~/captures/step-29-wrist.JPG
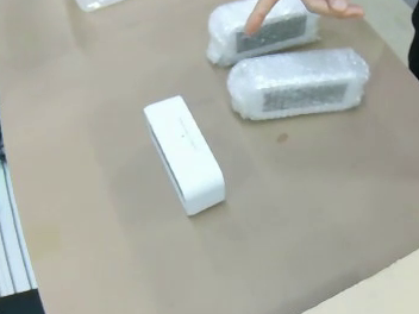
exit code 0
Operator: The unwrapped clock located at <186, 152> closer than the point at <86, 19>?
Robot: Yes
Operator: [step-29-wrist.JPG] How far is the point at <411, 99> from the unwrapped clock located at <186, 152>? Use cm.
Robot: 34.4cm
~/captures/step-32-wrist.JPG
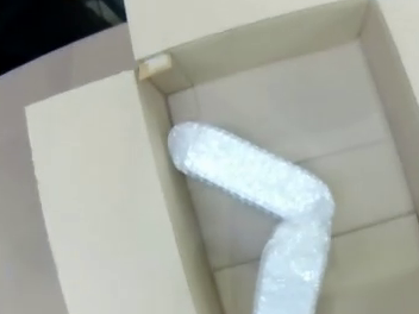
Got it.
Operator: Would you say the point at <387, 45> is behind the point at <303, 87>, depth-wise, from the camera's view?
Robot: No
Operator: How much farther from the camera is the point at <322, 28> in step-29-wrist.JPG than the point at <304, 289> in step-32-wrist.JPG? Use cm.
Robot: 30.8cm
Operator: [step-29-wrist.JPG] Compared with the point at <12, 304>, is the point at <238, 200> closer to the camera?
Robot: Yes
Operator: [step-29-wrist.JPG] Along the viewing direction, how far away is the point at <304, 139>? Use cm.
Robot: 55.2cm
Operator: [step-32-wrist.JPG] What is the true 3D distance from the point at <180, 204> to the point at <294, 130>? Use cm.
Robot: 15.7cm
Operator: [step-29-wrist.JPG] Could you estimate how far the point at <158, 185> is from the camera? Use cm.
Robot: 53.3cm
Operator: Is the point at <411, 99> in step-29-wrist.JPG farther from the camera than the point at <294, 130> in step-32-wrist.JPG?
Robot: Yes
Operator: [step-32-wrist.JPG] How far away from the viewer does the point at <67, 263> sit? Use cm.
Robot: 38.6cm
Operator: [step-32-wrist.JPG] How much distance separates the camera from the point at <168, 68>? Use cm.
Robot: 41.2cm
